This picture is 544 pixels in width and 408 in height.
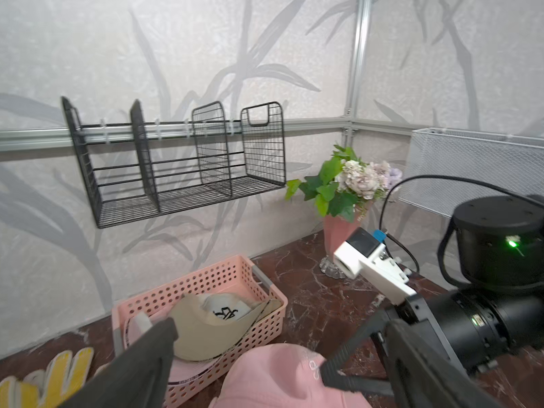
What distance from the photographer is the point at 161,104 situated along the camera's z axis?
1.689ft

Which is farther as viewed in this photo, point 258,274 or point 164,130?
point 258,274

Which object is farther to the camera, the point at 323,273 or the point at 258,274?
the point at 323,273

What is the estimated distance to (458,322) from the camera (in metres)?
0.192

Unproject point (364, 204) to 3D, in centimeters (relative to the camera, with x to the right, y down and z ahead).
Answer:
(21.2, 0.0, 51.7)

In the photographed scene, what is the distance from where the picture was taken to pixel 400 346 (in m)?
0.081

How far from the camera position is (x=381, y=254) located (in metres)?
0.250

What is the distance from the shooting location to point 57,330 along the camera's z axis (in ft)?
1.729

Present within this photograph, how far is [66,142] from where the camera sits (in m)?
0.418

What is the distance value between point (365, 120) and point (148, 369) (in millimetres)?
864

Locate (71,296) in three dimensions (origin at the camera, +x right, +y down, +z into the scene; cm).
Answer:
(-44.7, 19.3, 52.7)

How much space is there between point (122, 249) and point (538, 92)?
97.6 cm

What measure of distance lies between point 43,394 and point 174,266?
0.998ft

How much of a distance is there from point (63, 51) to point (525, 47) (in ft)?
2.967

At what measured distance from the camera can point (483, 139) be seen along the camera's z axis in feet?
1.719

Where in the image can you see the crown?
(271, 378)

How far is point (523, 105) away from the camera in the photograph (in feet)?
1.580

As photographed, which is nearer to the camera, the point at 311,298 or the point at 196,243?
the point at 311,298
